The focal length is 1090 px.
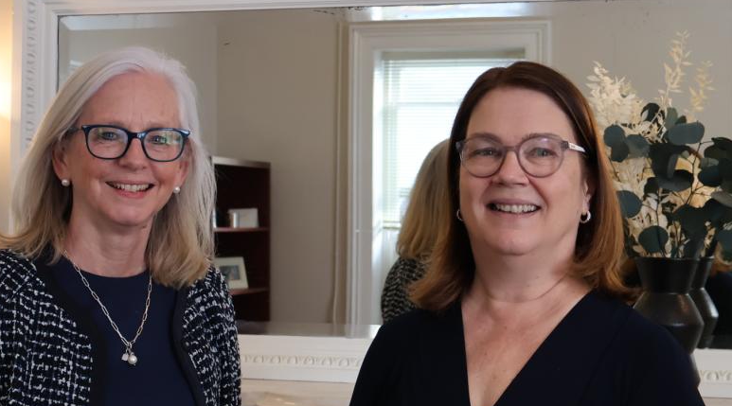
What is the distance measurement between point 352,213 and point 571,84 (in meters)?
1.42

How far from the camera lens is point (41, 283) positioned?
5.45 ft

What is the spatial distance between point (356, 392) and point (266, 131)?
1446mm

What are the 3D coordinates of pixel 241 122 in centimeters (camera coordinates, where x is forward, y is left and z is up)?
(287, 33, 21)

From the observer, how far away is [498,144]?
4.59ft

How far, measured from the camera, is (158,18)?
2.91 meters

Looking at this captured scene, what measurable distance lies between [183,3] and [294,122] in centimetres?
44

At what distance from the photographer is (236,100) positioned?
9.42ft

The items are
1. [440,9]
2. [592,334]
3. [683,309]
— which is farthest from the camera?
[440,9]

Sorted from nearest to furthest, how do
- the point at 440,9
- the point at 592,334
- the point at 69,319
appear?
the point at 592,334 → the point at 69,319 → the point at 440,9

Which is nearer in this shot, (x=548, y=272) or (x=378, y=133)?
(x=548, y=272)

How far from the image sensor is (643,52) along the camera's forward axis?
2.68 metres

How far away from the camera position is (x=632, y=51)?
8.82 feet

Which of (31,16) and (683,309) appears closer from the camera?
(683,309)

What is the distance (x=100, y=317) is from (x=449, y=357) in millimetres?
591

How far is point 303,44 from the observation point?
284cm

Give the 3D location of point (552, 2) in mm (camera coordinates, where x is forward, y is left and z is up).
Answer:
(2716, -460, 496)

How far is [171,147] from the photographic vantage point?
174 centimetres

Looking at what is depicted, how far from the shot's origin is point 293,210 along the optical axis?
112 inches

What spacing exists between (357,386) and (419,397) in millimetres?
145

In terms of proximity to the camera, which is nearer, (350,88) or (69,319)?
(69,319)

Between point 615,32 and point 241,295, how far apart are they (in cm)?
116

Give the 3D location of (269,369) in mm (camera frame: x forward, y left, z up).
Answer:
(2851, 254, -438)
